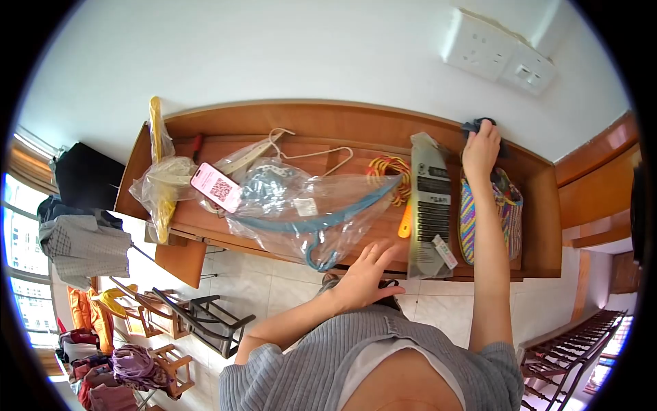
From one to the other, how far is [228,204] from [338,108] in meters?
0.328

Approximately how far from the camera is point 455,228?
42.7cm

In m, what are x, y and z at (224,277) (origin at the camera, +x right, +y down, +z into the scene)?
(-0.803, 0.489, 1.452)

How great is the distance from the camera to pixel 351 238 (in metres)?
0.419

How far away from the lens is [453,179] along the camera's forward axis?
1.482 ft

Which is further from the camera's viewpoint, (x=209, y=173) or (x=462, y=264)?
(x=209, y=173)

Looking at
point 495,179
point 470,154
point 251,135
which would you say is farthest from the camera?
point 251,135

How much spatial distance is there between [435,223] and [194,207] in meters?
0.594

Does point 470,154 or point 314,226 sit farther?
point 314,226

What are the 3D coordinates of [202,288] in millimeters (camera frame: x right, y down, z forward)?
(-1047, 610, 1451)

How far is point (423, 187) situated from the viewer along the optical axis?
400 millimetres

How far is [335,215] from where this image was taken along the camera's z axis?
0.419m

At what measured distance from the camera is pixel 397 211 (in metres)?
0.447

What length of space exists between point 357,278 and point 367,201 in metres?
0.148

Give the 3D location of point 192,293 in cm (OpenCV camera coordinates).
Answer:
(-120.9, 69.9, 150.1)

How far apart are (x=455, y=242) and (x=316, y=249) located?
1.059 ft

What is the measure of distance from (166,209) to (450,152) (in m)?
0.768

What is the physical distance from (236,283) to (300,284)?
50.9 centimetres

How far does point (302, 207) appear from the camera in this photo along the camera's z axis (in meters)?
0.413

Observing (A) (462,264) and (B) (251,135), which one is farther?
(B) (251,135)

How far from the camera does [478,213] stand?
0.972 feet

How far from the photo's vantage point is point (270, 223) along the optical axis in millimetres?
436

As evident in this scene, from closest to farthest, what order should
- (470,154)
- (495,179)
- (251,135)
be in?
(470,154) < (495,179) < (251,135)
